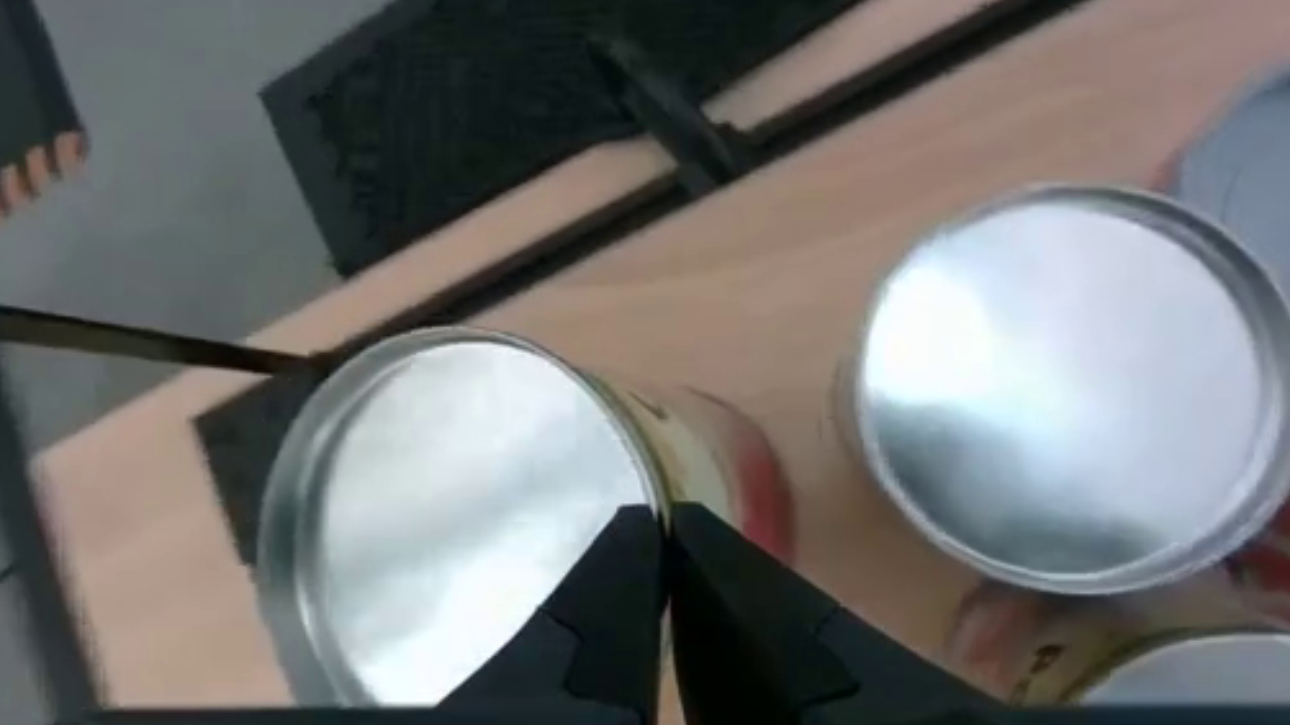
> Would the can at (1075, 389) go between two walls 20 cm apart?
Yes.
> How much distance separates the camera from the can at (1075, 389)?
About 5.4 in.
